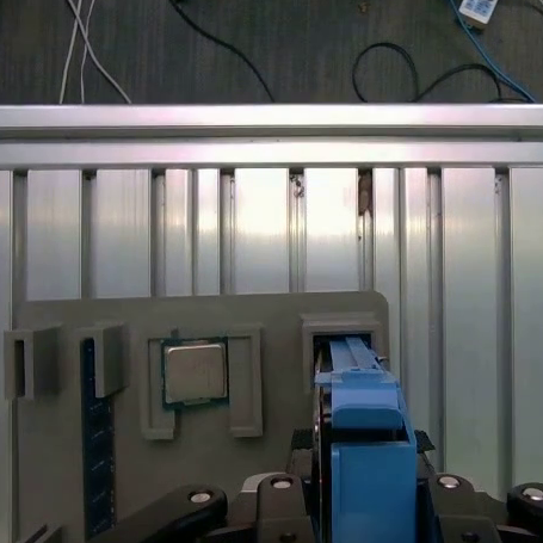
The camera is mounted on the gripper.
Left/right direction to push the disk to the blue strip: left.
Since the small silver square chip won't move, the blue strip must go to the right in the image to meet it.
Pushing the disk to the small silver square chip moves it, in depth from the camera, farther
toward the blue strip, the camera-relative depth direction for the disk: farther
